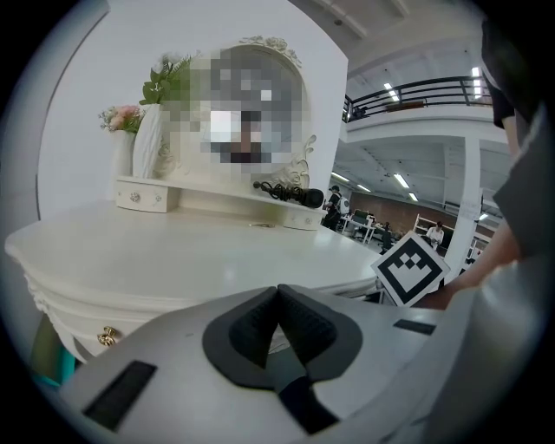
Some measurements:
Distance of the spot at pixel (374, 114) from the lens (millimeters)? Estimated at 1800 millimeters.
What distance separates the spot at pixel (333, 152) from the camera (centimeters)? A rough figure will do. Somewhere near 64 centimeters.
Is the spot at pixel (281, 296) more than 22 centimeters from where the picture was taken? nope
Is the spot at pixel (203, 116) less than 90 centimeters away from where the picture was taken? yep
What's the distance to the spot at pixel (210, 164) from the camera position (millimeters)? It's 406 millimeters away.
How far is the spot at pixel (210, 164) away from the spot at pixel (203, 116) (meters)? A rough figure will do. About 0.18 meters.
